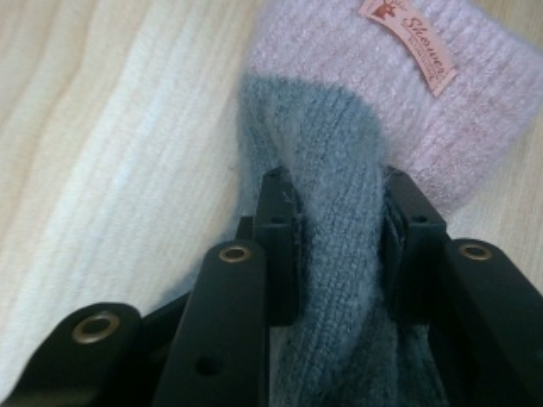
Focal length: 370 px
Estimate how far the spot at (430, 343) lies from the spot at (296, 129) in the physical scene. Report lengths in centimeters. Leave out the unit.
5.9
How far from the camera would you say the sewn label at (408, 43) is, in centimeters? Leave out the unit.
10.0
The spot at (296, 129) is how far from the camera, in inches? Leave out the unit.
3.7
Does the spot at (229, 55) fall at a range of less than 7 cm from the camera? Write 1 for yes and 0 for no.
0
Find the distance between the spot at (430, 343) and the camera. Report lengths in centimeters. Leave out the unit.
7.6
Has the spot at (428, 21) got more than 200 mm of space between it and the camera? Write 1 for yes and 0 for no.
0
